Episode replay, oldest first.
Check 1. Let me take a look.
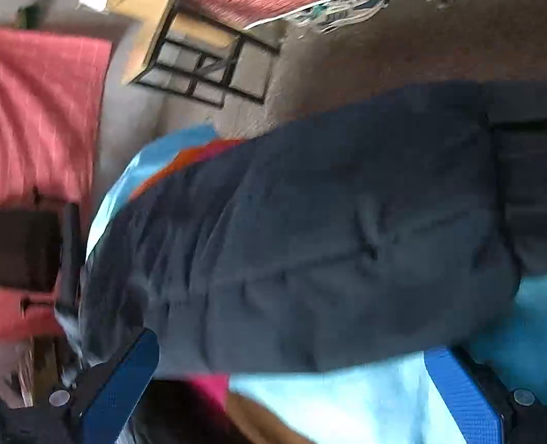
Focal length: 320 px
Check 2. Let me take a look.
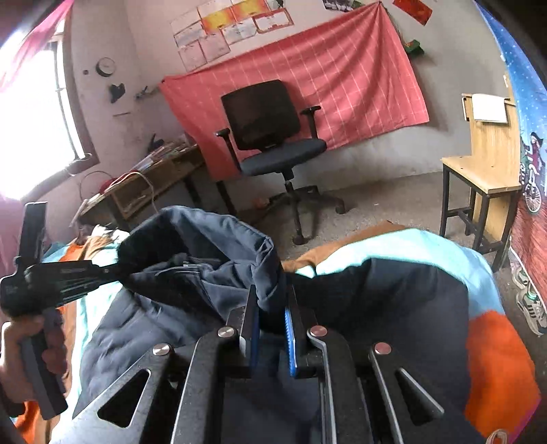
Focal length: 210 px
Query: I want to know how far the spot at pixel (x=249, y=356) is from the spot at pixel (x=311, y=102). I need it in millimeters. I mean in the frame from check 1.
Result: 821 mm.
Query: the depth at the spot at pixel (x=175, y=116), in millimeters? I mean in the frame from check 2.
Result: 1343 mm.
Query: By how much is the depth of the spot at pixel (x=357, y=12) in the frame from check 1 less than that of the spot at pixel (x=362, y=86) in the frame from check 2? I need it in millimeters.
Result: 434 mm.
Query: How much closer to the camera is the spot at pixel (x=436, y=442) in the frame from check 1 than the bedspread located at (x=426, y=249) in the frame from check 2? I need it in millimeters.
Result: 147 mm.
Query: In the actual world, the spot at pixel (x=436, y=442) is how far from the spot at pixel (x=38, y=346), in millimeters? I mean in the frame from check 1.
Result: 1987 mm.
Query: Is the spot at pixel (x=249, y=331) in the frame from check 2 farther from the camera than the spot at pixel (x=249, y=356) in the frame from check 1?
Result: No.
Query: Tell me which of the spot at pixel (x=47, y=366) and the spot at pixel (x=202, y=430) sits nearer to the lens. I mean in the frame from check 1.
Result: The spot at pixel (x=202, y=430).
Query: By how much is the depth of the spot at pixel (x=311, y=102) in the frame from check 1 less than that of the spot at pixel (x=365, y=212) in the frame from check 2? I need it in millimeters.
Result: 397 mm.
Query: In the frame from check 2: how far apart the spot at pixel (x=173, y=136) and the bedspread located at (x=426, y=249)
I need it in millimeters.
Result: 1782 mm.
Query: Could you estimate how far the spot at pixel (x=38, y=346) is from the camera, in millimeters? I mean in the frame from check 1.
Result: 1336 mm.
